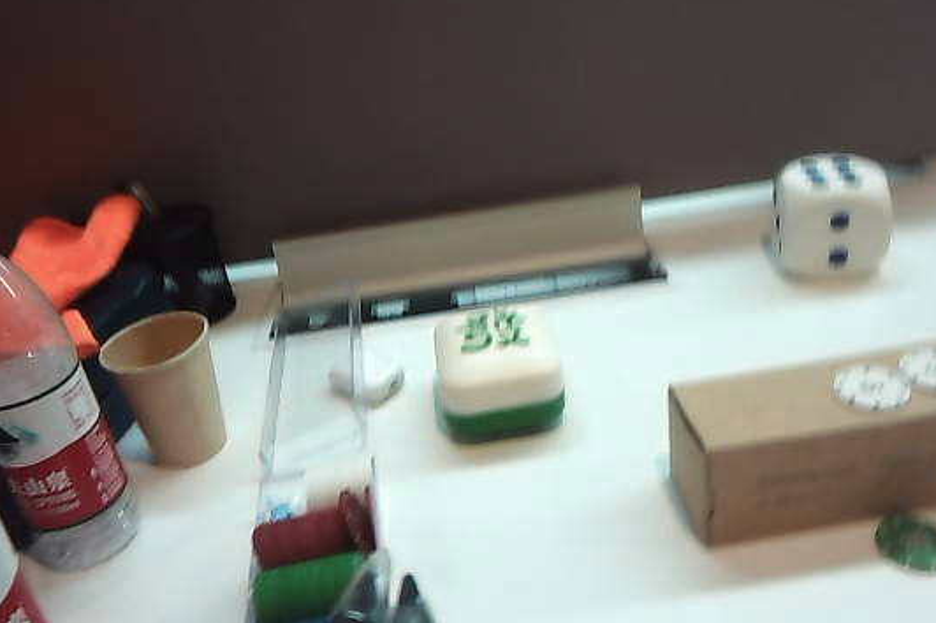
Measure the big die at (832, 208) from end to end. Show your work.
Physical size ≈ 11.0 cm
Edges: (832, 153), (832, 275)
Size in the image = 275 − 153 = 122 px
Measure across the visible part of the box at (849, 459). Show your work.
Physical size ≈ 8.7 cm
Edges: (833, 361), (858, 515)
Size in the image = √((858 − 833)² + (515 − 361)²) = 156 px
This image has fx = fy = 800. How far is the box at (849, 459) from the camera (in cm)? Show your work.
Depth = focal length × physical size / size in the image = 800 × 8.7 / 156 = 44.6 cm
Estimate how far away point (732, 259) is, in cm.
74.1
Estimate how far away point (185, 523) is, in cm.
52.7
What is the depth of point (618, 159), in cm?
79.8
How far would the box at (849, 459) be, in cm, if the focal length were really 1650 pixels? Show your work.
Depth = focal length × physical size / size in the image = 1650 × 8.7 / 156 = 92.0 cm
